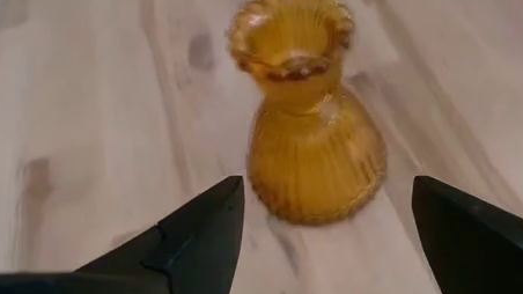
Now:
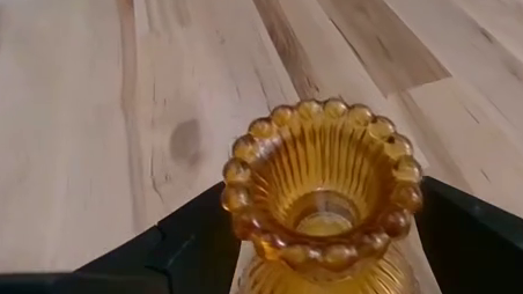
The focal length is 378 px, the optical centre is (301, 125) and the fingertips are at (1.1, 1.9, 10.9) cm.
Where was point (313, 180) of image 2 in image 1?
[290, 46]
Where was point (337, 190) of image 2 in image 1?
[306, 53]
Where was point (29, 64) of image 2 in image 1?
out of view
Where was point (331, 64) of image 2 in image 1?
out of view
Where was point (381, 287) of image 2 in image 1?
[346, 123]
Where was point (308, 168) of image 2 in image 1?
[286, 37]
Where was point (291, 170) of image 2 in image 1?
[274, 39]
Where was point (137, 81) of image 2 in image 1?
[153, 6]
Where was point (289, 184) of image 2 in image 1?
[274, 49]
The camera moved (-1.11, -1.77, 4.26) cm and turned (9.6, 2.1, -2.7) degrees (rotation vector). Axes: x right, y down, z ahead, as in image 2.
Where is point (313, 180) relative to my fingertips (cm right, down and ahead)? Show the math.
In image 1: (290, 46)
Lens distortion: small
Corrected for the turn = (290, 46) rotated by (-9.6, -2.1, 2.7) degrees = (279, 110)
Parallax in y = 110 − 180 = -70 px
Pixels from centre = 110 − 125 = -15 px
Depth = (focal length × move down − pixels from centre × move ahead) / parallax = (378 × (-1.77) − (-15) × 4.26) / (-70) = (-669.06 − (-63.9)) / (-70) = -605.16 / (-70) = 8.6 cm
Right of the camera = (x − centre x) × depth / focal length = (313 − 301) × 8.6 / 378 = 0.3 cm
Down from the camera = (y − centre y) × depth / focal length = (180 − 125) × 8.6 / 378 = 1.3 cm
From the fingertips = (right, down, depth) − fingertips = (0.3, 1.3, 8.6) − (1.1, 1.9, 10.9) = (-0.8, -0.6, -2.3) cm
Between the fingers? maybe
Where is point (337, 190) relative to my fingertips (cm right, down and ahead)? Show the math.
In image 1: (306, 53)
Lens distortion: small
Corrected for the turn = (306, 53) rotated by (-9.6, -2.1, 2.7) degrees = (294, 117)
Parallax in y = 117 − 190 = -73 px
Pixels from centre = 117 − 125 = -8 px
Depth = (focal length × move down − pixels from centre × move ahead) / parallax = (378 × (-1.77) − (-8) × 4.26) / (-73) = (-669.06 − (-34.08)) / (-73) = -634.98 / (-73) = 8.7 cm
Right of the camera = (x − centre x) × depth / focal length = (337 − 301) × 8.7 / 378 = 0.8 cm
Down from the camera = (y − centre y) × depth / focal length = (190 − 125) × 8.7 / 378 = 1.5 cm
From the fingertips = (right, down, depth) − fingertips = (0.8, 1.5, 8.7) − (1.1, 1.9, 10.9) = (-0.3, -0.4, -2.2) cm
Between the fingers? maybe
